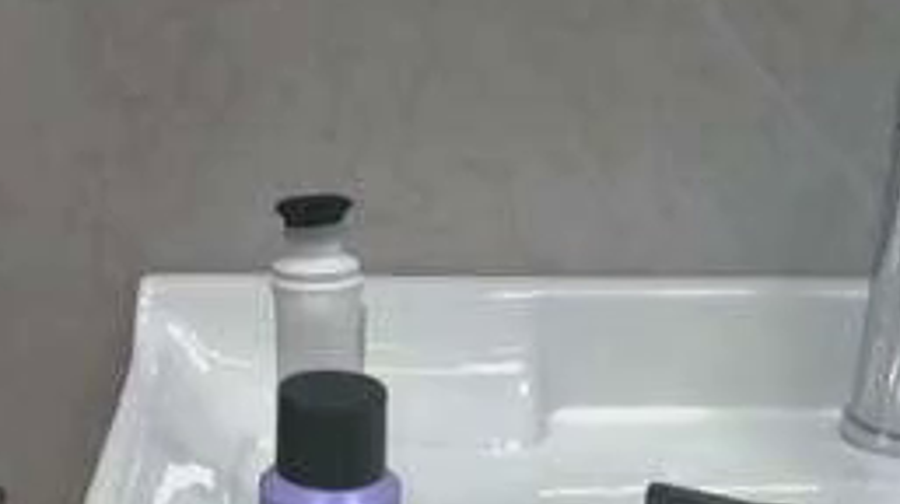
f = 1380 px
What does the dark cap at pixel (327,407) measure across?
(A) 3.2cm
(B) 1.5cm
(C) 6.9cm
A
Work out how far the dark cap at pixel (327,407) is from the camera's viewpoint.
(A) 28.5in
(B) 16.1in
B
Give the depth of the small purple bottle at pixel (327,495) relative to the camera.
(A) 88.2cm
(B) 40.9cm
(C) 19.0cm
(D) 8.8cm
B
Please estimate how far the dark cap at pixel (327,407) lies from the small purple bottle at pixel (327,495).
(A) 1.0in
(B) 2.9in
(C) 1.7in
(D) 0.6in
A
